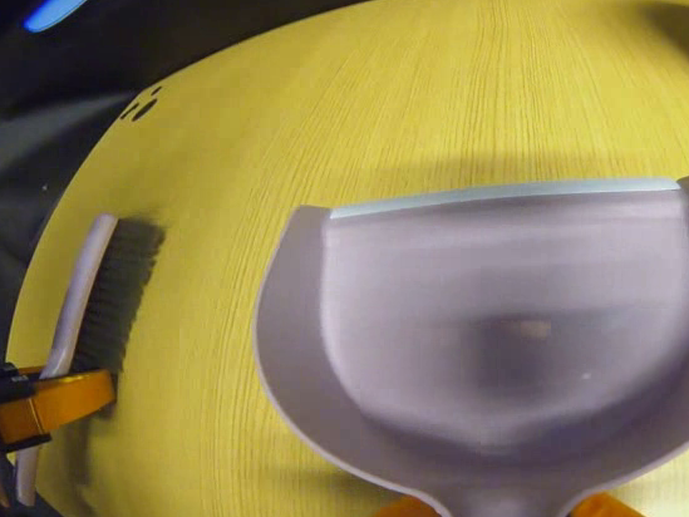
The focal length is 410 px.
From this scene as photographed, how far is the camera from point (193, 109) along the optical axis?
0.412 meters

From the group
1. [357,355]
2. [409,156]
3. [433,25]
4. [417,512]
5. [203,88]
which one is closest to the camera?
[417,512]

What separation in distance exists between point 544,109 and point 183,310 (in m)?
0.265

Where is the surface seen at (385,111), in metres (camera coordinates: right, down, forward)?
(0.020, -0.113, 0.258)

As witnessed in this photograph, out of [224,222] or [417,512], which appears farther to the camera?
[224,222]

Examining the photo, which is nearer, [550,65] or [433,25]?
[550,65]

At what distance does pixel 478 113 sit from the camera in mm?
229

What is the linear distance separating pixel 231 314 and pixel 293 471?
10.2 centimetres

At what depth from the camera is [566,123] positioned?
202 millimetres

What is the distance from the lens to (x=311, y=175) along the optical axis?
25.0 centimetres

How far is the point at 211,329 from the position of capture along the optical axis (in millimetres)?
228

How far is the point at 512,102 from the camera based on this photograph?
225 mm

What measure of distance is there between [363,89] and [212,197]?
140 millimetres

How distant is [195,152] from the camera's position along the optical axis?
1.135 feet

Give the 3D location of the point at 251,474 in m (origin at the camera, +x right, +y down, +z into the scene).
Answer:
(-0.058, 0.117, 0.175)

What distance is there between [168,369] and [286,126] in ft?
0.674

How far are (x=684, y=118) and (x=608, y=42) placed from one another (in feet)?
0.395

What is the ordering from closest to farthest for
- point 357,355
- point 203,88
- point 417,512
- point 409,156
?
point 417,512 → point 357,355 → point 409,156 → point 203,88

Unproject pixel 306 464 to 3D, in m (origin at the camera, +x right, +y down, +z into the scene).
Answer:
(-0.026, 0.104, 0.165)

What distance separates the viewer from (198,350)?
0.225 meters

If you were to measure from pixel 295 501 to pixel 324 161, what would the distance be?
0.215 metres

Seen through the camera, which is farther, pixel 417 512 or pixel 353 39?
pixel 353 39

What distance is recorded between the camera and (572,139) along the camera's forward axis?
194 millimetres
